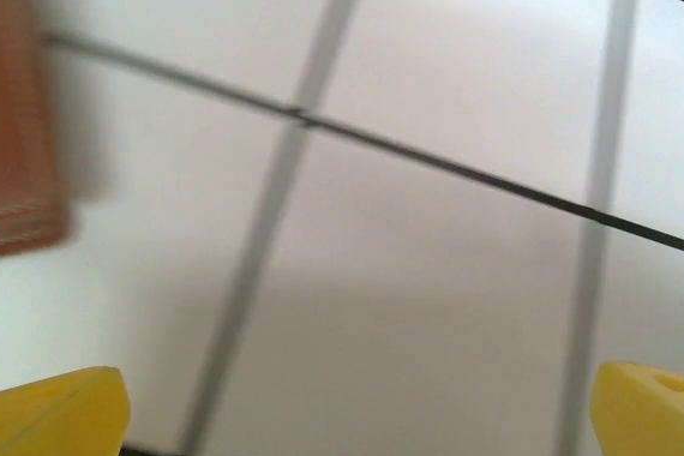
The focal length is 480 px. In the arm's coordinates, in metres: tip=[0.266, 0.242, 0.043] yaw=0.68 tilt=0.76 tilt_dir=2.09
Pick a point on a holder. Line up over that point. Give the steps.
Holder: at (6, 114)
Where the gripper would land: (336, 381)
Offset right in the image ≈ -0.084 m
Offset up in the image ≈ 0.065 m
Image right, in the arm's axes = (cos(yaw), sin(yaw)) = (cos(0.68), sin(0.68)) = (0.778, 0.629)
Image up, in the arm's axes = (-sin(yaw), cos(yaw)) = (-0.629, 0.778)
Move = offset right * image right + offset up * image up = -0.084 * (0.778, 0.629) + 0.065 * (-0.629, 0.778) = (-0.106, -0.002) m
New position = tip + move = (0.266, 0.242) + (-0.106, -0.002) = (0.160, 0.240) m
Distance to move = sqrt((-0.106)^2 + (-0.002)^2) = 0.106 m
Lined up already (within 0.02 m)? 0.106 >= 0.02, so no
